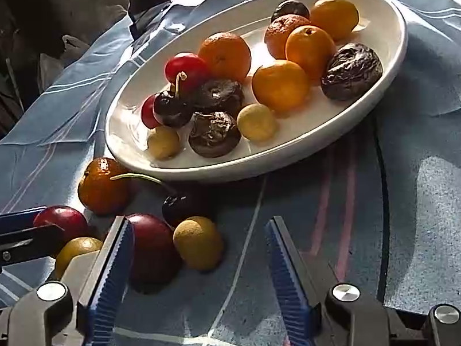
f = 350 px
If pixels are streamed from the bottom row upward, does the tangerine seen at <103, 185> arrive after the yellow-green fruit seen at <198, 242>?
yes
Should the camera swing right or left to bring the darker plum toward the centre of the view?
left
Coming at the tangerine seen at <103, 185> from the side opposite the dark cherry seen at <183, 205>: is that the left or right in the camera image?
left
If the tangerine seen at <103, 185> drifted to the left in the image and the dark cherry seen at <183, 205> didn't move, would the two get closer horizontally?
no
